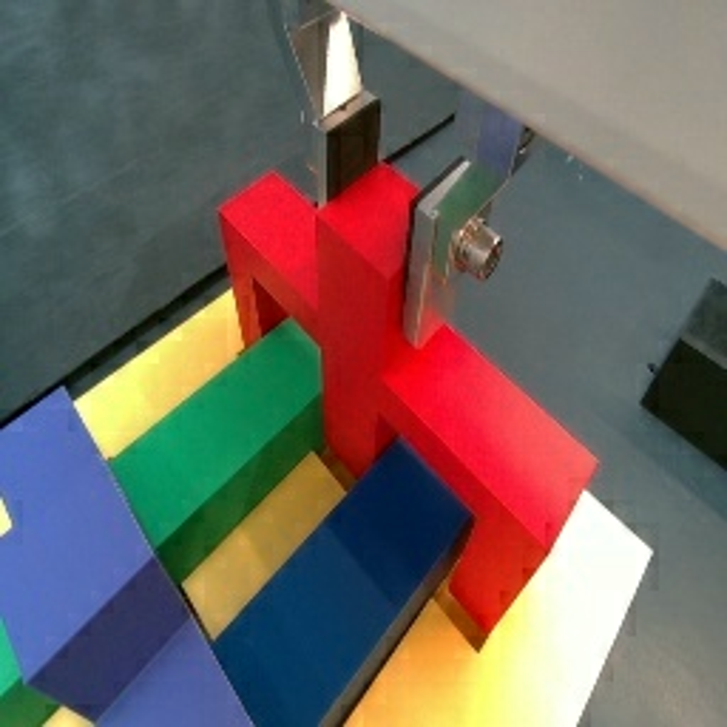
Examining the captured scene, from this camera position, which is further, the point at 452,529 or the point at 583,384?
the point at 583,384

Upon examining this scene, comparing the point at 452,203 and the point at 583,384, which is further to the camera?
the point at 583,384

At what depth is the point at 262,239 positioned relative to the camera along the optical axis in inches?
6.93

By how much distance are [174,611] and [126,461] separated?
70mm

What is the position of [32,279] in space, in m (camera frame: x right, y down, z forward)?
(-0.206, -0.042, 0.282)

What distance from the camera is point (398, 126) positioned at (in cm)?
45.0

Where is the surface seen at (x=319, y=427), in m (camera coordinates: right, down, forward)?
(-0.017, 0.021, 0.208)

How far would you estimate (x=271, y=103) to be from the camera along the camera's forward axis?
373 millimetres

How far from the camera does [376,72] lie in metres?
0.43

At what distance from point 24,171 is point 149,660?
0.27 metres

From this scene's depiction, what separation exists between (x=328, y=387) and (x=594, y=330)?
0.25 metres

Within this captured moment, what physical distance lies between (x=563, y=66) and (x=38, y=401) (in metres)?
0.33

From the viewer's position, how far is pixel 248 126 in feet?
1.19

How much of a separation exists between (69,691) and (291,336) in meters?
0.13

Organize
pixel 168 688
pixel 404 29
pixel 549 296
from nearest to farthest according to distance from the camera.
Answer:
pixel 404 29 → pixel 168 688 → pixel 549 296

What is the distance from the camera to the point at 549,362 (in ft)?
1.04

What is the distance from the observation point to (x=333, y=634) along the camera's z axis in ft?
0.47

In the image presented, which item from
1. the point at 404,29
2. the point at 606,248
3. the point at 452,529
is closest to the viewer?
the point at 404,29

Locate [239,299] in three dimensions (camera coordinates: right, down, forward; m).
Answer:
(-0.056, -0.024, 0.216)

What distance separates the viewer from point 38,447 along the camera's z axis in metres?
0.16

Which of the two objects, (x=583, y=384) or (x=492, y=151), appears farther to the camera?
(x=583, y=384)

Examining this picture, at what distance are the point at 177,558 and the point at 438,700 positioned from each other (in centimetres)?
10.5

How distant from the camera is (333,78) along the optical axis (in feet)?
0.41
